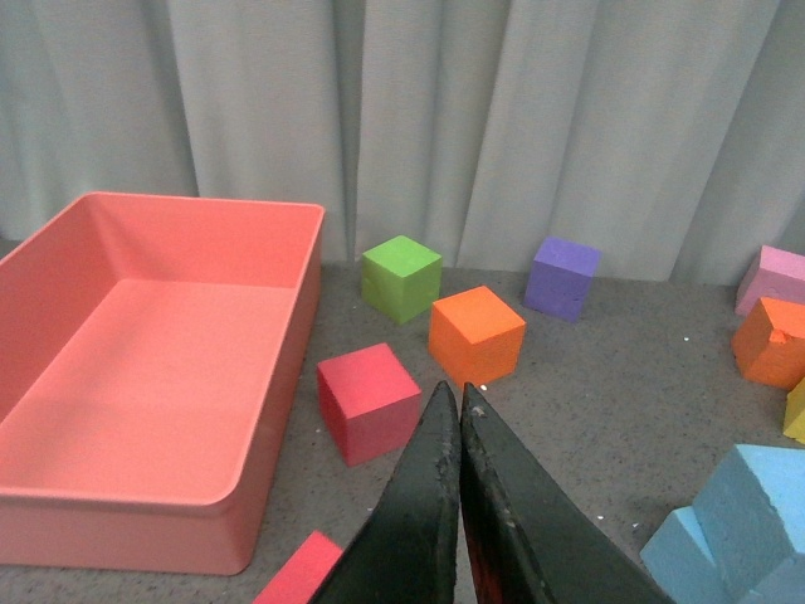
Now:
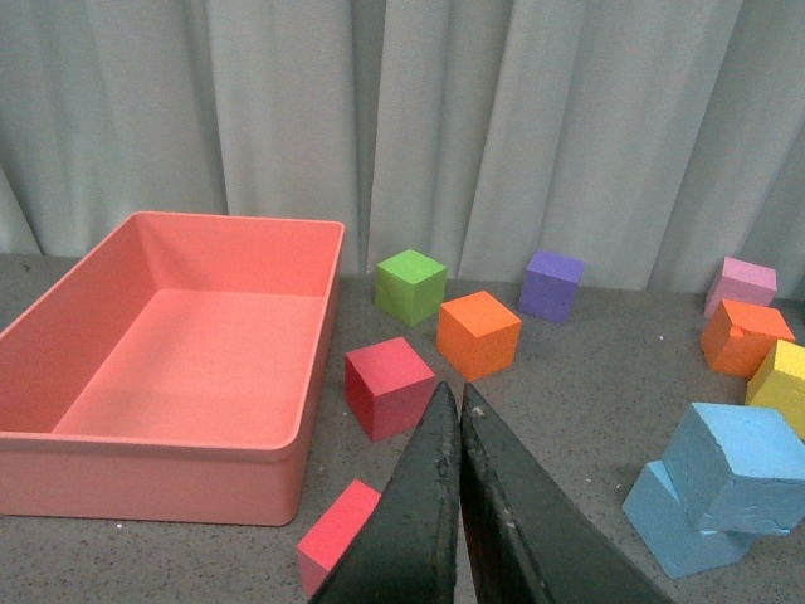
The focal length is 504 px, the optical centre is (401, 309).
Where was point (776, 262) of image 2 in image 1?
out of view
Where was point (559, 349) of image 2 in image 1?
[568, 352]
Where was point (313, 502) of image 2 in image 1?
[273, 544]
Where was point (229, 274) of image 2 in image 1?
[198, 263]
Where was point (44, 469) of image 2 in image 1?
out of view
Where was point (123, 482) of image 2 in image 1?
[32, 532]
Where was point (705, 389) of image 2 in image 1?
[737, 402]
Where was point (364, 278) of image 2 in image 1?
[350, 266]
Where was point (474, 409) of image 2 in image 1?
on the gripper
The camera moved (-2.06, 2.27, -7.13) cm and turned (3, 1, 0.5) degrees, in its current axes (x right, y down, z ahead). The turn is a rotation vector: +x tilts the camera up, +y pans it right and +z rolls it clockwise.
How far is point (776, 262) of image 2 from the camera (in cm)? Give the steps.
In image 1: out of view, so can't triangulate
Depth by eye ≈ 68.5 cm
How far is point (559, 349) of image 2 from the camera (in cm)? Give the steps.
In image 1: (568, 352)
Lens distortion: small
Corrected for the turn = (568, 352) rotated by (-3, -1, -0.5) degrees = (560, 377)
Disparity in y = 377 - 349 = 28 px
Pixels from centre = 377 - 309 = 68 px
Depth = (focal length · move down - pixels from centre · move ahead) / disparity = (504 · 2.27 - 68 · (-7.13)) / 28 = (1144.08 - (-484.84)) / 28 = 1628.92 / 28 = 58.2 cm
